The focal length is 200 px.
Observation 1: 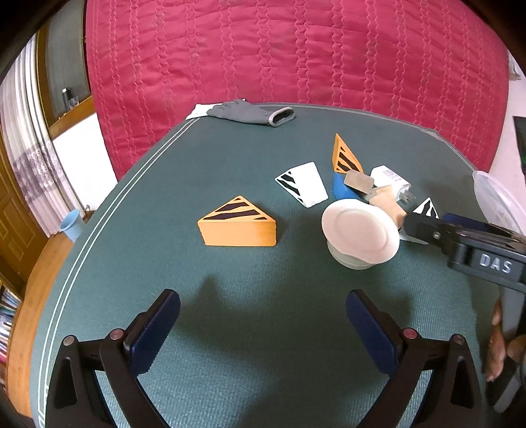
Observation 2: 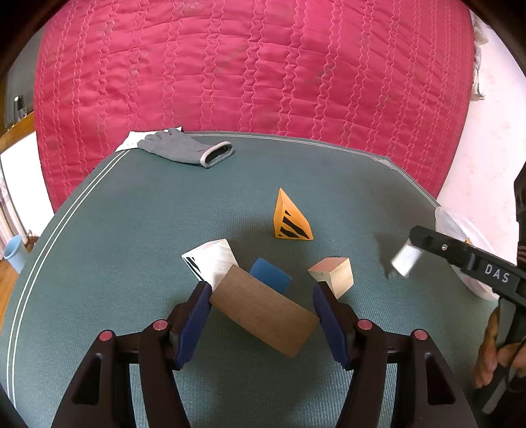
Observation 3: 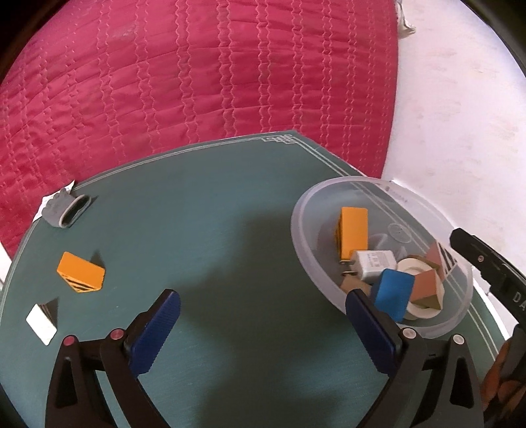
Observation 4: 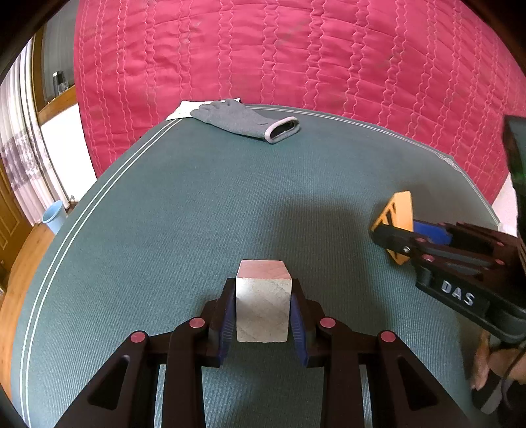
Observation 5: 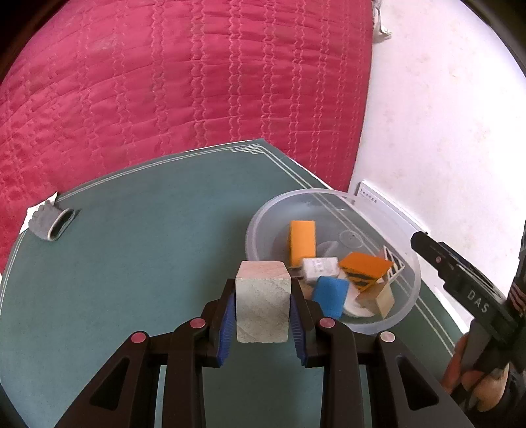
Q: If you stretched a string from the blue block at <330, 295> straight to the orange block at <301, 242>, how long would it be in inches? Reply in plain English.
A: Estimated: 3.2 in.
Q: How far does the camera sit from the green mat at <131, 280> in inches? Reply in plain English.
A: Somewhere near 8.2 in.
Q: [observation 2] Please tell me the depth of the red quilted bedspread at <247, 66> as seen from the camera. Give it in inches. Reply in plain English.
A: Roughly 14.3 in.
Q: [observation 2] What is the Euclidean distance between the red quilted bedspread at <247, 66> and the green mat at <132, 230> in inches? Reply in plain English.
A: It comes to 17.5 in.
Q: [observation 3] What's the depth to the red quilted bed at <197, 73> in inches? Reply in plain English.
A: Looks like 13.9 in.
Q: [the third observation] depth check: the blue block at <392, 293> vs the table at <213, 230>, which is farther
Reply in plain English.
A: That's the table.
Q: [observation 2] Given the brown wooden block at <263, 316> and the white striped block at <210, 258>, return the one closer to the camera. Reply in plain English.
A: The brown wooden block is closest.
